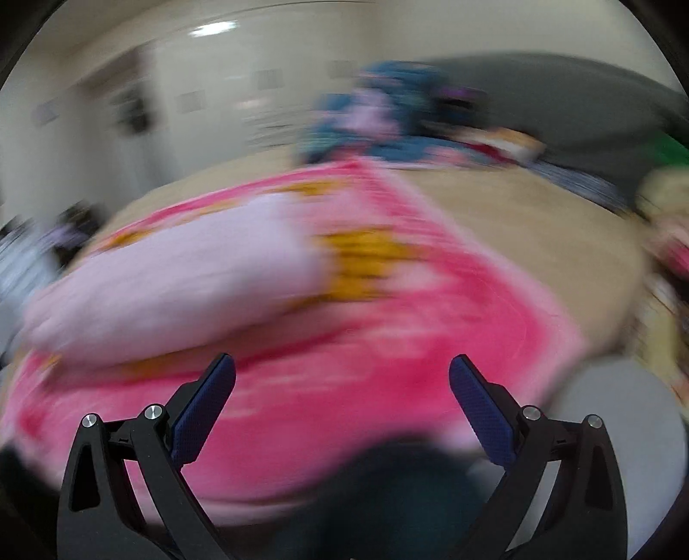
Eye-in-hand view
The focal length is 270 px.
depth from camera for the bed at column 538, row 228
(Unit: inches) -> ~16.3in
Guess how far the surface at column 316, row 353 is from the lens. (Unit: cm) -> ~25.0cm
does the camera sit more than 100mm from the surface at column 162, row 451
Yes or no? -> No
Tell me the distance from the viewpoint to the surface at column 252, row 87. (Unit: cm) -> ~198.6cm
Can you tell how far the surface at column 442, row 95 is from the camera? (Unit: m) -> ~1.030m
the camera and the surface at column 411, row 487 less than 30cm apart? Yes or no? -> Yes
